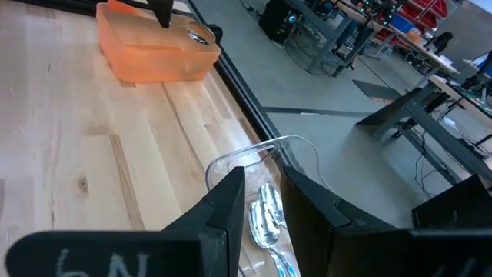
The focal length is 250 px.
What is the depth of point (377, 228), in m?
0.060
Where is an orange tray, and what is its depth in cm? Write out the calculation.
Pixel: (152, 53)
Endpoints: (98, 36), (214, 62)
Apparent size = sqrt((214 - 98)^2 + (62 - 36)^2) = 119 px
Actual size: about 19.4 cm
Distance from the camera = focal length * actual size / apparent size = 250 * 19.4 / 119 = 40.8 cm
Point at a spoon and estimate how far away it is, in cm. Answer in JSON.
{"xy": [265, 233], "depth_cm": 31.7}
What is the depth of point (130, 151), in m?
0.317
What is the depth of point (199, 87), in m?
0.481
